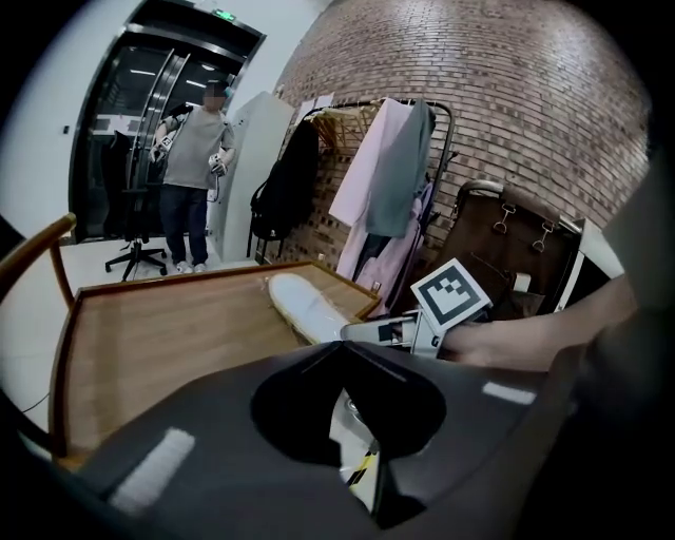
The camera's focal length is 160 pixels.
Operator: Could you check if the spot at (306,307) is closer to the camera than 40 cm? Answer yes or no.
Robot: yes
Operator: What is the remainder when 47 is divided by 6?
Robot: 5
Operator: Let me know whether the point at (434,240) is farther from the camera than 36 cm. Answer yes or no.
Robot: yes
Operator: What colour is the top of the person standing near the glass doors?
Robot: The person's top is grey.
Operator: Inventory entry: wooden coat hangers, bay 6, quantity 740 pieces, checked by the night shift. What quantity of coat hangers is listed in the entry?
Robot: 740 pieces
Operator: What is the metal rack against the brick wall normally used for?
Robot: Hanging clothes
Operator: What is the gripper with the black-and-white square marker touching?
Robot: It is touching a white, rounded, shoe-like object on the wooden table.
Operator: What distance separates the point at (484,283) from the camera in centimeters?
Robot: 28.5 cm
